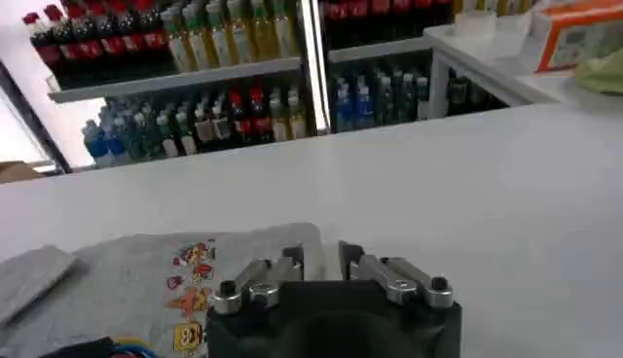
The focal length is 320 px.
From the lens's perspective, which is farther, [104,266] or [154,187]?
[154,187]

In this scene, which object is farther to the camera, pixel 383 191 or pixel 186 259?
pixel 383 191

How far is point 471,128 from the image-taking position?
429 mm

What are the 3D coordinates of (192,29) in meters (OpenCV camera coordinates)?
(-0.406, -0.511, 1.053)

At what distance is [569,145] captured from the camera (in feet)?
1.223

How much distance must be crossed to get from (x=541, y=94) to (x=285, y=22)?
2.658ft

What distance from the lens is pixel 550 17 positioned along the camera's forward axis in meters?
0.527

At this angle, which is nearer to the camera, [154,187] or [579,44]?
[154,187]

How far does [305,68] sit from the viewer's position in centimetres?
103.3

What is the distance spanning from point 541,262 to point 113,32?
1.274m

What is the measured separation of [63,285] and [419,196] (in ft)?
1.039

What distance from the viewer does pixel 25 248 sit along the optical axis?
1.095 feet

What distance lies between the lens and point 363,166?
0.385 metres

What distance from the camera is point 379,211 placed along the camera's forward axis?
0.318 m

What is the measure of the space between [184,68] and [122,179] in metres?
0.808

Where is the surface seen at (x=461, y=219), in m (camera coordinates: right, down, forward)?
(0.135, 0.032, 0.297)

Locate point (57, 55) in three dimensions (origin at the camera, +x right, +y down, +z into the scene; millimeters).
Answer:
(-858, -430, 1062)

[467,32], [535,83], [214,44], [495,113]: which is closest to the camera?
[495,113]

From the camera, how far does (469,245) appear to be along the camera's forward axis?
0.271 m

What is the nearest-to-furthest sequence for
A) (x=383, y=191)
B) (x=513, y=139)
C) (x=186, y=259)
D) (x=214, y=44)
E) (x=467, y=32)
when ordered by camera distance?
(x=186, y=259), (x=383, y=191), (x=513, y=139), (x=467, y=32), (x=214, y=44)

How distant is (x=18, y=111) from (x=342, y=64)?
1.126 m

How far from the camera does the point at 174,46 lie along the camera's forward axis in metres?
1.065

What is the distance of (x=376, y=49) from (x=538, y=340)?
104.6 cm
